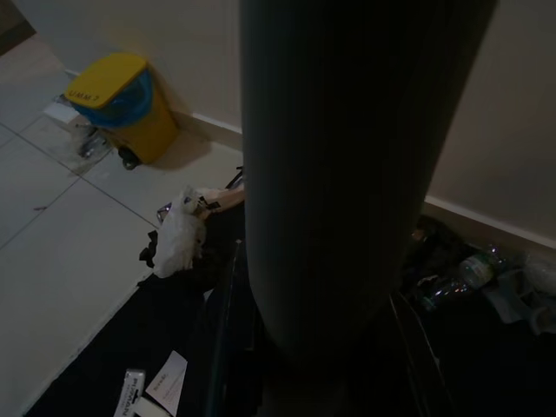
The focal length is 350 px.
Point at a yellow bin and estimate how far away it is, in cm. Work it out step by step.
Location: (116, 95)
Edges: (93, 64), (166, 149)
Size in the image = √((166 − 93)² + (149 − 64)²) = 112 px
Actual size ≈ 26.3 cm
Distance from the camera = focal length × actual size / size in the image = 350 × 26.3 / 112 = 82.2 cm
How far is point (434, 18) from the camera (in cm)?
3.6
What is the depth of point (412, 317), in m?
0.070
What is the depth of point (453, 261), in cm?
54.0
